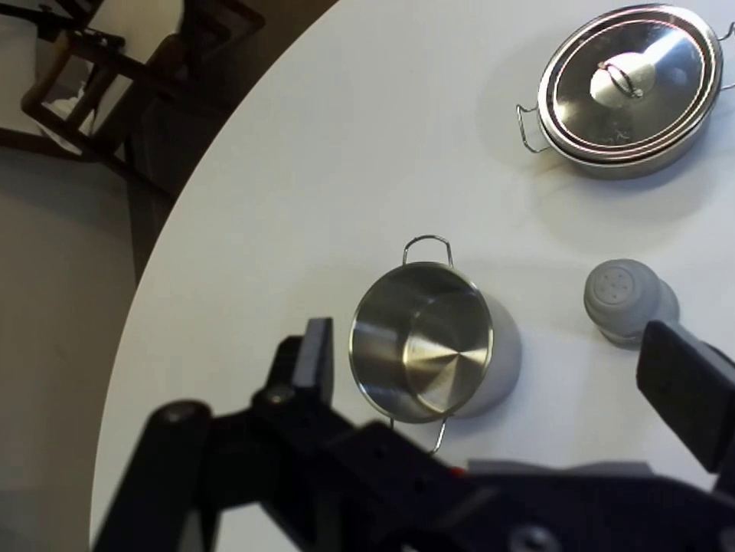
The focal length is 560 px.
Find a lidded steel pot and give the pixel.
(630, 89)
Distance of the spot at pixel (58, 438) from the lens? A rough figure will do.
146 cm
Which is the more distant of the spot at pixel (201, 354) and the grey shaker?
The spot at pixel (201, 354)
